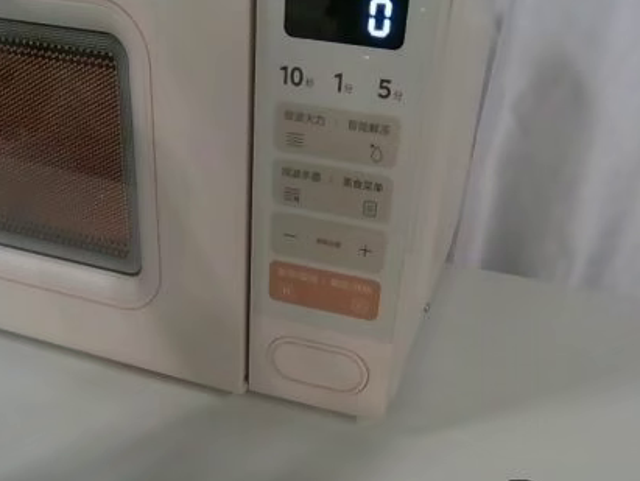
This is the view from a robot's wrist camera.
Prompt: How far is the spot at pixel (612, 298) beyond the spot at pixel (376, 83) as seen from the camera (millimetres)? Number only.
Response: 256

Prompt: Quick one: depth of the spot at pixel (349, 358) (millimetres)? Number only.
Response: 325

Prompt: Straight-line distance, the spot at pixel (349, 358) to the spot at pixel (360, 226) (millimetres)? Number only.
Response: 76

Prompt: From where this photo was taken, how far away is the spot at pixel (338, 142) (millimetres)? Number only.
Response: 284

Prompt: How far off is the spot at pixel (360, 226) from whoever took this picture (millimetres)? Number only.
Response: 295

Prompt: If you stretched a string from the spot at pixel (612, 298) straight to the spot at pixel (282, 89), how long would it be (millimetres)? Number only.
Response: 385

